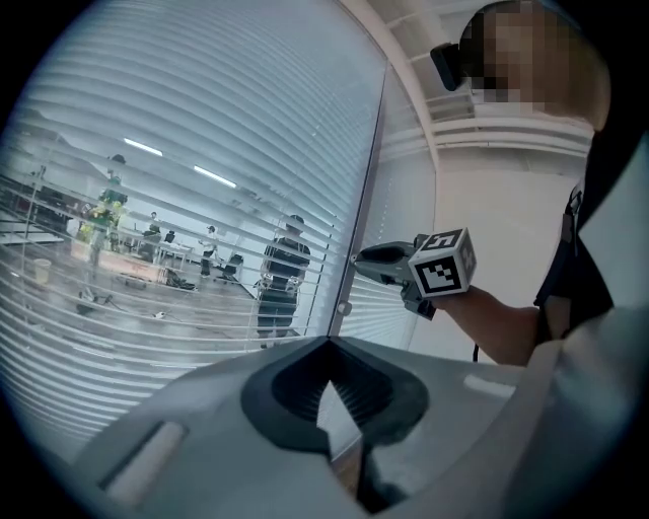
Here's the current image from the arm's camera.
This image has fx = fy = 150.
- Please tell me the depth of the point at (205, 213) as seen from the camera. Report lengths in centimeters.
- 16.1cm.
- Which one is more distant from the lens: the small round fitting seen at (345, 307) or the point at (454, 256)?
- The small round fitting seen at (345, 307).
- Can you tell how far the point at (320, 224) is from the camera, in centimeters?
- 29.8cm.
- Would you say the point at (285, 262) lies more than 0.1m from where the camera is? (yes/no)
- Yes.
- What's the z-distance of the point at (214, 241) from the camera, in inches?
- 6.9in.
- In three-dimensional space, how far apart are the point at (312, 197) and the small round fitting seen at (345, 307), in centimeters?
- 23.6cm.
